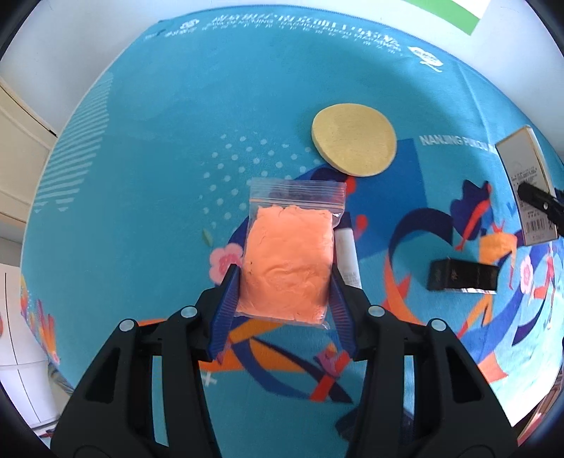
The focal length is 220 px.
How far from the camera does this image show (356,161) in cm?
15.9

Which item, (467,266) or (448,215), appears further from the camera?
(448,215)

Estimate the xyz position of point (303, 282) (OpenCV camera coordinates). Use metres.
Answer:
(0.010, 0.030, 0.105)

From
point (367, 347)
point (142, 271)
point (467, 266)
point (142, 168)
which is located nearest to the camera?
point (367, 347)

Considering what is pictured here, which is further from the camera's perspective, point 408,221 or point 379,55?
point 379,55

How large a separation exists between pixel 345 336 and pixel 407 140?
0.18 m

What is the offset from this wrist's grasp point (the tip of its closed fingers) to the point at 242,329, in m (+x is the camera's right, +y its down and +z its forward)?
(-0.029, 0.042, 0.008)

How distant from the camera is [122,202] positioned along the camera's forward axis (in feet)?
0.54

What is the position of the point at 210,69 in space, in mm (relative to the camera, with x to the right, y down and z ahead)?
(-87, -180, 202)

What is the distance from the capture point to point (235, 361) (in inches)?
5.21

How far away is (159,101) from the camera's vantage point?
0.633ft

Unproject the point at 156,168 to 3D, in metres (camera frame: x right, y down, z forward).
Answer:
(-0.117, -0.048, 0.171)

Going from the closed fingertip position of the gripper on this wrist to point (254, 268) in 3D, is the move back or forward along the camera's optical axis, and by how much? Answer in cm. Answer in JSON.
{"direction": "back", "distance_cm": 1.9}

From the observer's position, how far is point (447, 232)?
152mm

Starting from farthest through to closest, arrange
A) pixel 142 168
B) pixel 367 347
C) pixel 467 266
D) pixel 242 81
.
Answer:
pixel 242 81 > pixel 142 168 > pixel 467 266 > pixel 367 347

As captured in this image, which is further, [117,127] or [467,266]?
[117,127]

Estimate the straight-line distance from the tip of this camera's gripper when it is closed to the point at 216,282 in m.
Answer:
0.05

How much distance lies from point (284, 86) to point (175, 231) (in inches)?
6.77

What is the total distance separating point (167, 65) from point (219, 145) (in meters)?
0.19

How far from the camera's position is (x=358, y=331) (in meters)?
0.07

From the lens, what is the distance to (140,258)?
0.15 metres

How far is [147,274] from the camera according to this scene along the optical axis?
14.8cm

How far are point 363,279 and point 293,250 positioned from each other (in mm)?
68

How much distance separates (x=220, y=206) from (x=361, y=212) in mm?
108

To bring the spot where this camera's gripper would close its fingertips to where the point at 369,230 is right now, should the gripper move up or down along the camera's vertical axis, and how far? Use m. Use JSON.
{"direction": "up", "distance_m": 0.027}

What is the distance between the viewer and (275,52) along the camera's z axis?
0.681 feet
